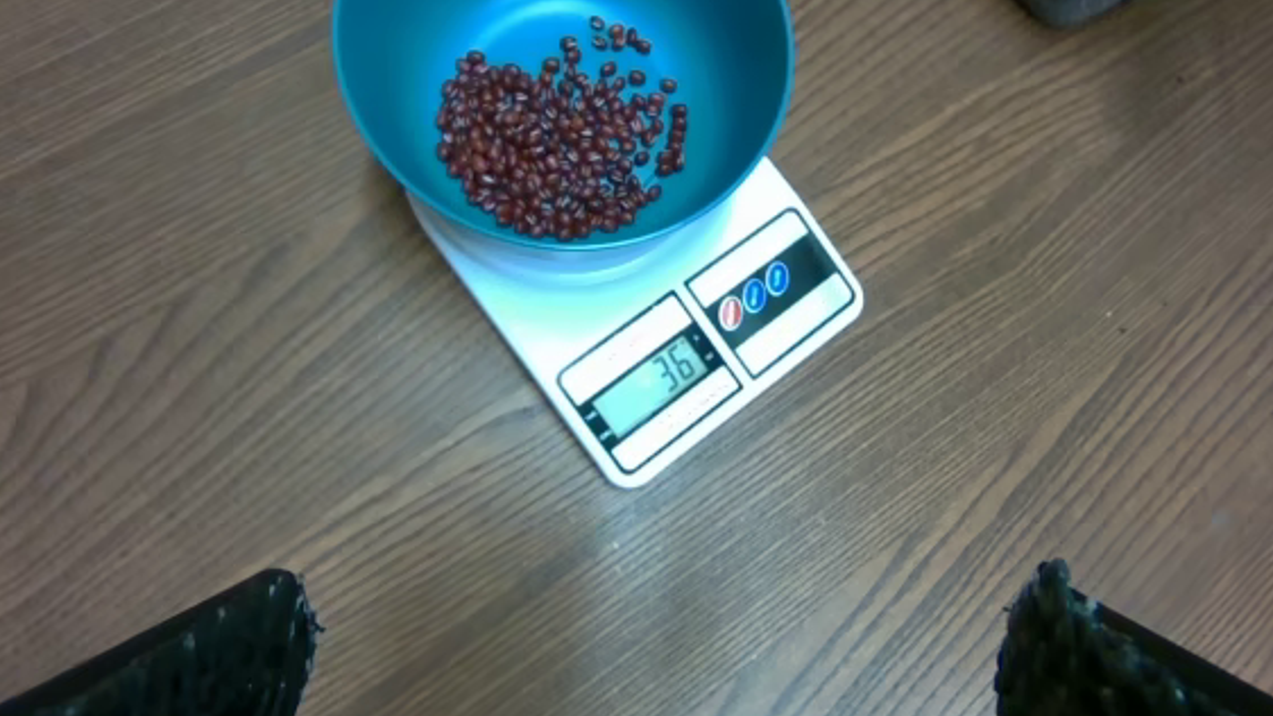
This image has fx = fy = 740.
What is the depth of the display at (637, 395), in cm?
33.4
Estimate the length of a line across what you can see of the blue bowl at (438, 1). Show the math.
True size ~ 15.7 cm
Edges: (345, 96), (789, 96)
Size in the image = 789 - 345 = 444 px
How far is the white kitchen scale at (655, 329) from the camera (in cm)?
34.9
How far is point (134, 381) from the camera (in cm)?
31.6
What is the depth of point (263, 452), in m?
0.32
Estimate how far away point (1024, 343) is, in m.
0.38
